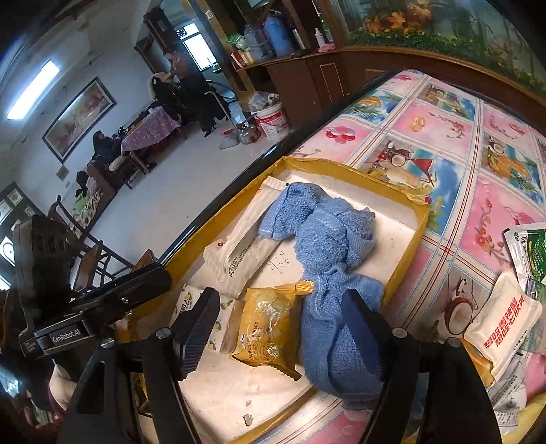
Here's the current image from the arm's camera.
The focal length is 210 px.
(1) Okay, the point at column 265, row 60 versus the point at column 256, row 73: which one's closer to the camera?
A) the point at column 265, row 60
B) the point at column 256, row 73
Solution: A) the point at column 265, row 60
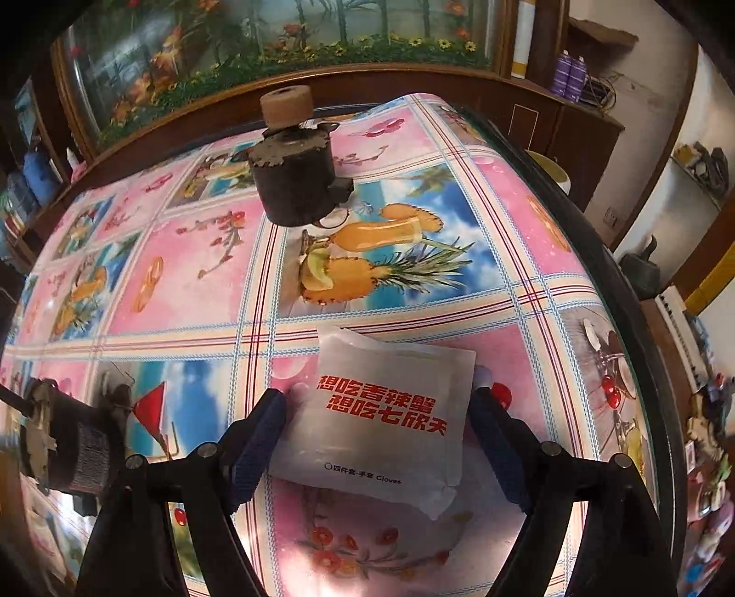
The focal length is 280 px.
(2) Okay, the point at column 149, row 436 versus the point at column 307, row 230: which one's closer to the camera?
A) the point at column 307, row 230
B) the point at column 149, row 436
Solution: B) the point at column 149, row 436
